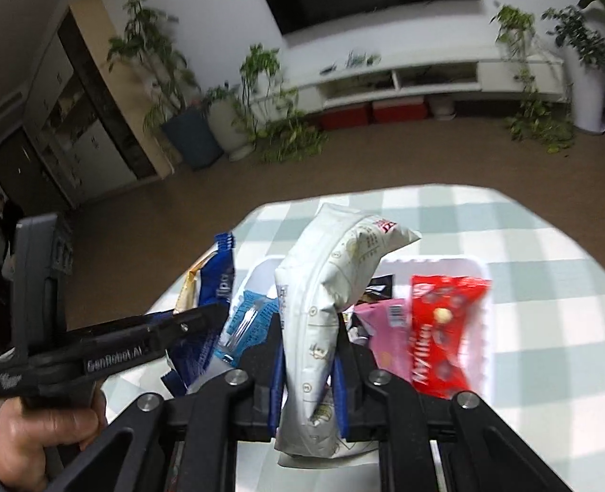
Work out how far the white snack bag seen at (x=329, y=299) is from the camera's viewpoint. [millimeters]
About 96 millimeters.
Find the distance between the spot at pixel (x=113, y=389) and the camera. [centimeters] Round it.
Around 31 centimeters.
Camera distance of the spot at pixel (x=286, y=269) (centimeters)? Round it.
Estimated at 11 centimeters.
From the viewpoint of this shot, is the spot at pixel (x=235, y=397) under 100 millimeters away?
Yep
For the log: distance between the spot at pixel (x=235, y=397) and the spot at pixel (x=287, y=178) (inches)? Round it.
approx 64 inches
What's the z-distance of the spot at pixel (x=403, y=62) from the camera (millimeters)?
Depth: 1354 millimeters.
